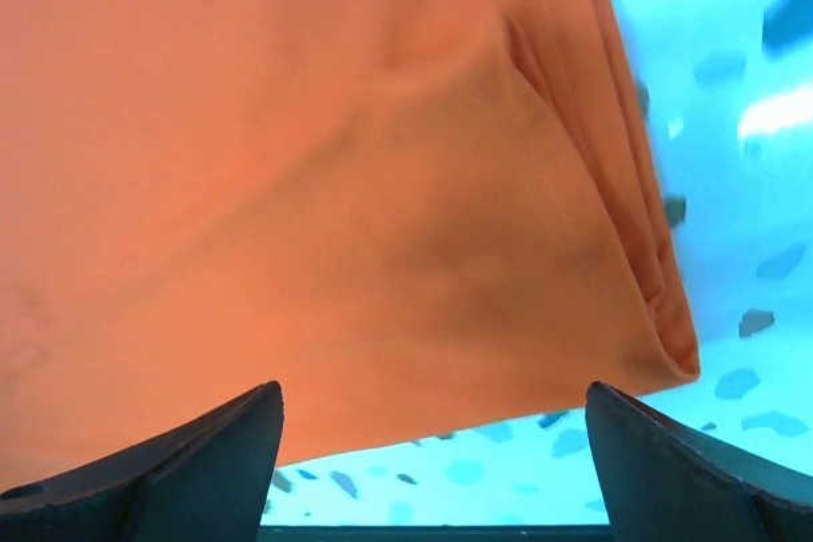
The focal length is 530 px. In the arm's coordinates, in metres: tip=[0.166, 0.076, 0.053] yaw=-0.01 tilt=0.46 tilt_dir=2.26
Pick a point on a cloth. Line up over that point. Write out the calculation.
Cloth: at (383, 207)
Spot straight below the gripper: (472, 319)
Gap right in the image ≈ -0.030 m
Gap up in the image ≈ 0.038 m
Image right, in the arm's axes = (cos(yaw), sin(yaw)) = (cos(-0.01), sin(-0.01)) = (1.000, -0.010)
Image up, in the arm's axes = (-sin(yaw), cos(yaw)) = (0.010, 1.000)
Move = gap right × image right + gap up × image up = -0.030 × (1.000, -0.010) + 0.038 × (0.010, 1.000) = (-0.030, 0.038) m
Target = tip + move = (0.166, 0.076) + (-0.030, 0.038) = (0.136, 0.114) m
Distance to move = √((-0.030)² + 0.038²) = 0.048 m
Lined up before moving (within 0.02 m)? 0.048 ≥ 0.02, so no
